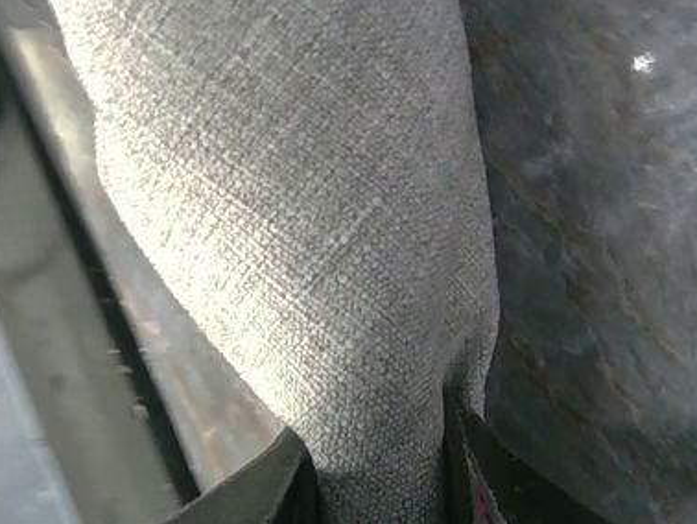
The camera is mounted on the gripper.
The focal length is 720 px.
depth from camera for the spot at 152,23
[mm] Roughly is fine. Answer: 98 millimeters
Please tell me the depth of the spot at 135,71 as seen from the camera. [mm] Roughly is fine. Answer: 100 millimeters
Has the spot at 189,95 got more than 70 millimeters of space between it and the camera? Reply YES or NO. Answer: YES
depth from camera for the spot at 142,397
[mm] Roughly is fine. Answer: 273 millimeters
What distance is the spot at 176,358 from the camera at, in mm? Roughly is fine. Answer: 242 millimeters
Depth of the spot at 8,163 from the viewer, in mm? Roughly is fine. Answer: 304 millimeters
